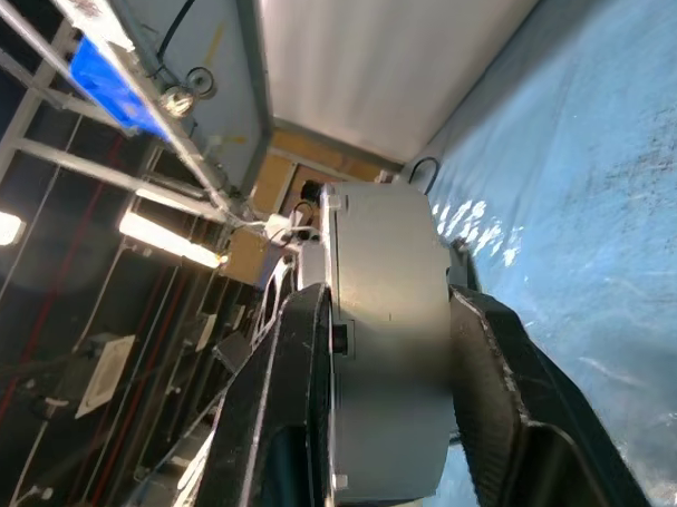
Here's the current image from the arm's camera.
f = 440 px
The casing near column 393, row 350 is how far from the camera? Answer in m.
0.089

How far would I have to move to get from the point at column 673, row 330 to the casing near column 393, row 350 in a straight line? Answer in m.
0.170

Please determine whether the point at column 673, row 330 is closer to the camera than the point at column 354, row 459.
No.

Relative to the camera, is the point at column 347, row 230 farther off than the point at column 581, row 441?
Yes.

does the point at column 544, row 406 exceed 0.03m in distance from the camera
Yes.

Need depth of the point at column 628, row 17 from the camera. Answer in m.
0.347

